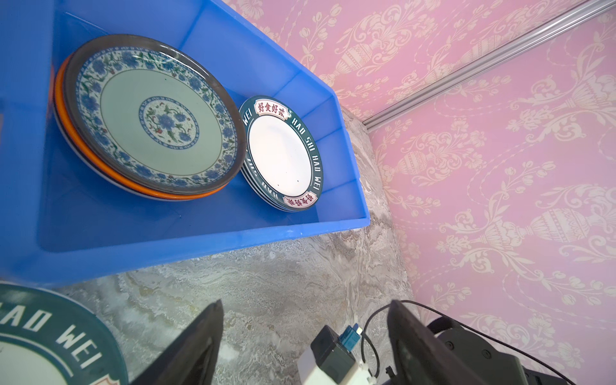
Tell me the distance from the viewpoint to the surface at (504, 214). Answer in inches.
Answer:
24.5 inches.
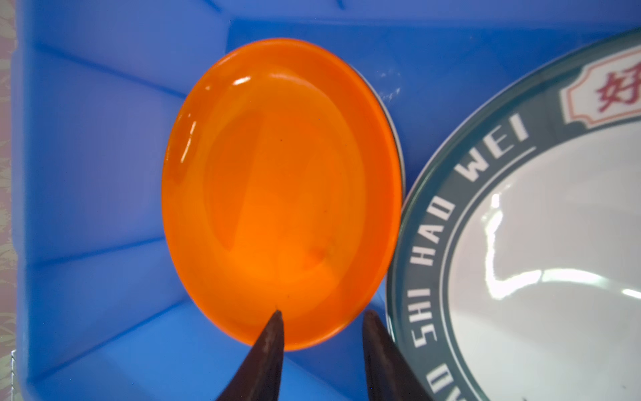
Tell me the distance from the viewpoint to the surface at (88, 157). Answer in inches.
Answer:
4.6 inches.
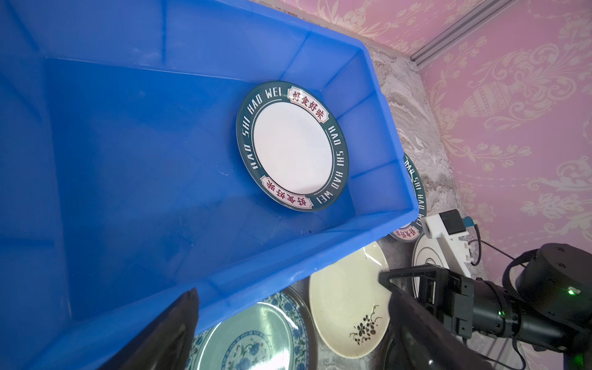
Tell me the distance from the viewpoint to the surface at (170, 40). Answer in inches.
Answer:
7.9 inches.
